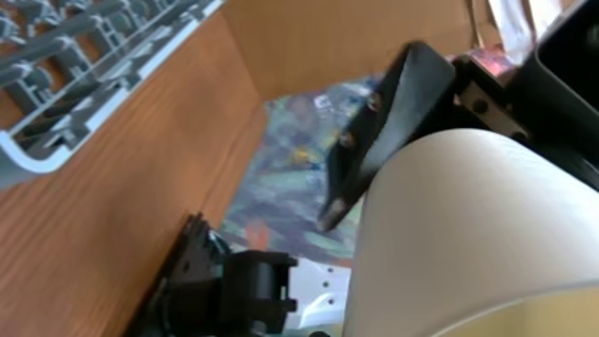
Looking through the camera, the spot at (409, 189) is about 114 millimeters away.
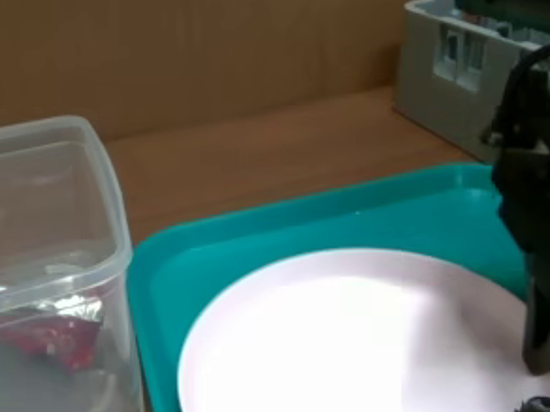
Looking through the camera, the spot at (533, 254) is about 249 millimeters away.
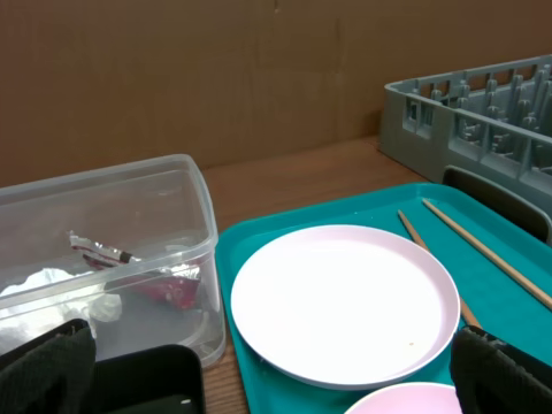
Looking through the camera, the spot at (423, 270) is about 336 millimeters away.
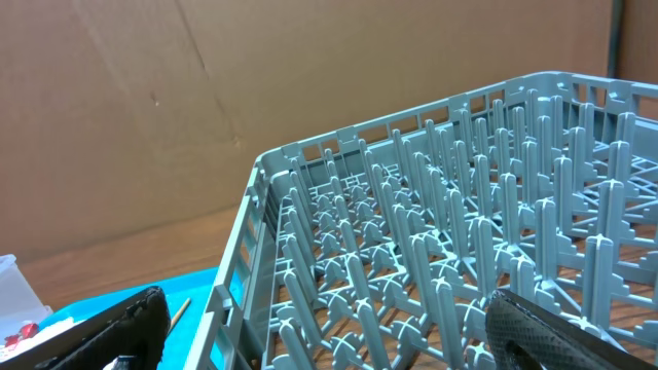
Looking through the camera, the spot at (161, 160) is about 605 millimeters away.
